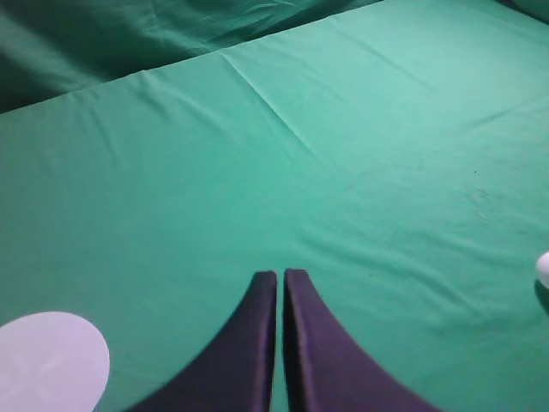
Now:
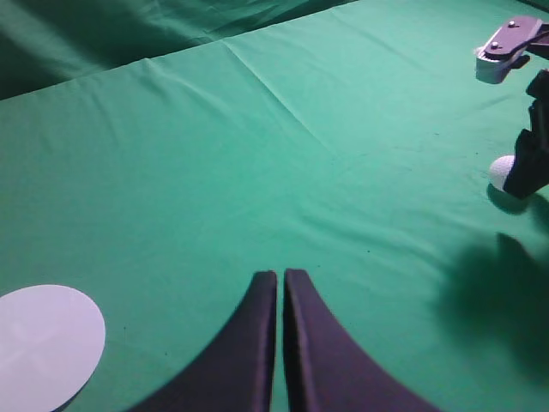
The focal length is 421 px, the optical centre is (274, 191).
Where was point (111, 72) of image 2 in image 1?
[108, 85]
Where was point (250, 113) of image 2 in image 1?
[248, 129]
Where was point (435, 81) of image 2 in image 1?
[433, 96]
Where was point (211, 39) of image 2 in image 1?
[208, 49]
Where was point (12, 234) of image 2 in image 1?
[10, 259]
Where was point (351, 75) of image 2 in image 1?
[349, 88]
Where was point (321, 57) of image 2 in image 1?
[319, 70]
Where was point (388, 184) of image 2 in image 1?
[388, 204]
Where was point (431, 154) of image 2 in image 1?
[430, 173]
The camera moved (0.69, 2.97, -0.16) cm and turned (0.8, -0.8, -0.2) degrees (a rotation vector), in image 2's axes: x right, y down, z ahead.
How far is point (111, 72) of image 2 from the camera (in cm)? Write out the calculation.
In image 1: (108, 85)
Lens distortion: small
Without the rotation = (108, 85) rotated by (-0.8, 0.8, 0.2) degrees = (116, 91)
Shift in y = 91 − 72 = 19 px
Pixels from centre = 91 − 191 = -100 px
Depth = (focal length × move down − pixels from centre × move ahead) ÷ shift = (421 × 2.97 − (-100) × (-0.16)) ÷ 19 = (1250.37 − 16) ÷ 19 = 1234.37 ÷ 19 = 65.0 cm
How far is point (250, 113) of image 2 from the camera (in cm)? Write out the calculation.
In image 1: (248, 129)
Lens distortion: small
Without the rotation = (248, 129) rotated by (-0.8, 0.8, 0.2) degrees = (254, 135)
Shift in y = 135 − 113 = 22 px
Pixels from centre = 135 − 191 = -56 px
Depth = (focal length × move down − pixels from centre × move ahead) ÷ shift = (421 × 2.97 − (-56) × (-0.16)) ÷ 22 = (1250.37 − 8.96) ÷ 22 = 1241.41 ÷ 22 = 56.4 cm
